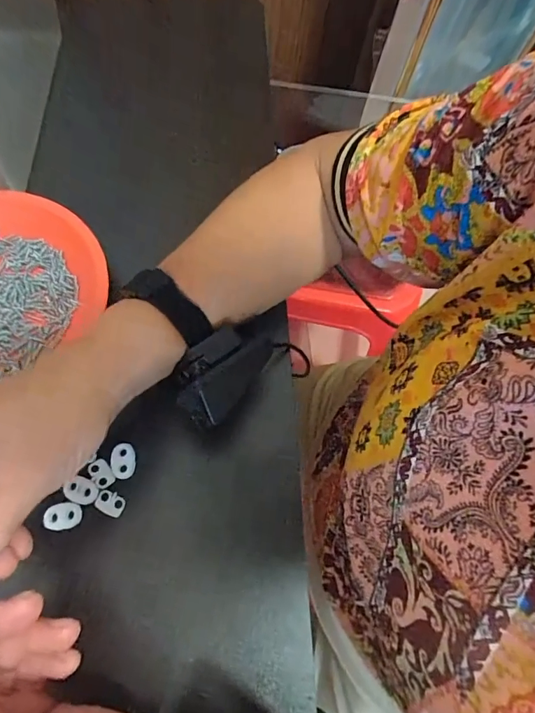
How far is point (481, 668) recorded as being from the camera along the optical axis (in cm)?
20.5

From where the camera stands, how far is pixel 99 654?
0.269 meters

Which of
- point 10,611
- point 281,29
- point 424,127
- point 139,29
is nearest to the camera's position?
point 10,611

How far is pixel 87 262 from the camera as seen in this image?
0.317m

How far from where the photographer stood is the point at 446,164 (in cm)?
22.1

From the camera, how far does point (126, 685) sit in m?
0.262

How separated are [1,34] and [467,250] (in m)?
0.532

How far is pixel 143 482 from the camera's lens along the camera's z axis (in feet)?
1.096

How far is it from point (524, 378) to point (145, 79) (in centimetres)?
67.1

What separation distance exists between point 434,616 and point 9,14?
63.2cm

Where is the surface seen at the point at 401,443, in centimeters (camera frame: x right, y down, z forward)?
(7.5, 4.9, 25.3)

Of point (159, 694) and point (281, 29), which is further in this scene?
point (281, 29)

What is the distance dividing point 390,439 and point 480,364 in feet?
0.224

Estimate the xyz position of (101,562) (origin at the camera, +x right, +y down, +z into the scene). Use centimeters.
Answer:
(-11.7, 14.4, 30.3)

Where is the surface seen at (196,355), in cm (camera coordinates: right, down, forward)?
(-4.2, -0.1, 24.9)

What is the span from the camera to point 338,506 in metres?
0.363

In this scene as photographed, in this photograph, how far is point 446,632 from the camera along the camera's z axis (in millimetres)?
223

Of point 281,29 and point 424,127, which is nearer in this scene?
point 424,127

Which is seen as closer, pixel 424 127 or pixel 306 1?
pixel 424 127

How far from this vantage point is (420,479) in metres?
0.241

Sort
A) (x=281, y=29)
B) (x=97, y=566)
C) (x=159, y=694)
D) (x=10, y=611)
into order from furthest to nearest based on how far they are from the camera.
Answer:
(x=281, y=29) → (x=97, y=566) → (x=159, y=694) → (x=10, y=611)

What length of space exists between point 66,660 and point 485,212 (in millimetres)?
293

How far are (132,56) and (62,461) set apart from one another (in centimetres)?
61.9
